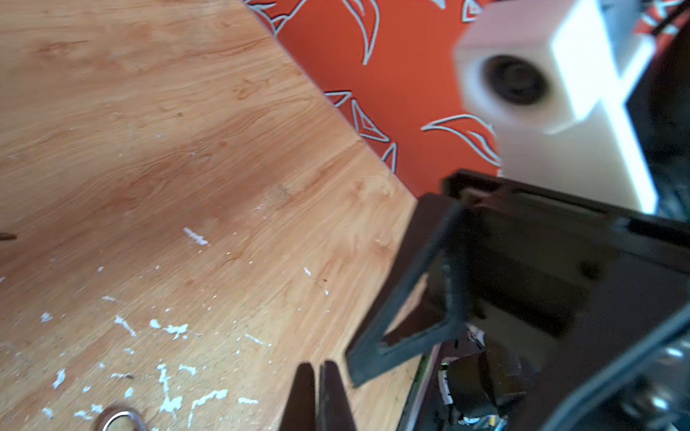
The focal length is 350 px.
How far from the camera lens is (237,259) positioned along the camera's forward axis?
1.285 ft

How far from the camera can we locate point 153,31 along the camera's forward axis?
0.462 metres

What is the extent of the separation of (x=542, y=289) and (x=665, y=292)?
0.050m

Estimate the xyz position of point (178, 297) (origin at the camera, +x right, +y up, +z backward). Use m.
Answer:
(-0.161, -0.072, -0.335)

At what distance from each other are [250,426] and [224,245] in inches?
6.44

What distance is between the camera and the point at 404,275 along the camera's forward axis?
146mm

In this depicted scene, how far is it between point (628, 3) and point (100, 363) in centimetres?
36.4

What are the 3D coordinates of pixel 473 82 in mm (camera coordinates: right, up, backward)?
(43, 43, -121)

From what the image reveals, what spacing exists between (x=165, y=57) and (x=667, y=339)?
540 millimetres

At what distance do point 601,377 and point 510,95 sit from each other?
0.078 metres

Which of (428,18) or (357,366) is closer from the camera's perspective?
(357,366)

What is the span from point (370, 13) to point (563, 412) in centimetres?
65.2

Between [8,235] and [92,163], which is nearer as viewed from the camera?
[8,235]

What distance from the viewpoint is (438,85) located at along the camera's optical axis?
24.88 inches

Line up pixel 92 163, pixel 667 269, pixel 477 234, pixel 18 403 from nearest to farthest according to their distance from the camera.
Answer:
1. pixel 667 269
2. pixel 477 234
3. pixel 18 403
4. pixel 92 163

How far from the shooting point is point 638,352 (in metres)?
0.106

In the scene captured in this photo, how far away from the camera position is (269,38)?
63.2cm

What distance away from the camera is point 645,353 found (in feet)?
0.352

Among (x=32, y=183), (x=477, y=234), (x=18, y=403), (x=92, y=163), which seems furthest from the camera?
(x=92, y=163)

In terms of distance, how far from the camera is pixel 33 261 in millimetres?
274

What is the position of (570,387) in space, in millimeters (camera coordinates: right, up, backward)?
(59, -42, -105)

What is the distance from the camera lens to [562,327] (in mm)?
157

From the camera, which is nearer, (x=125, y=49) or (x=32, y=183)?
(x=32, y=183)
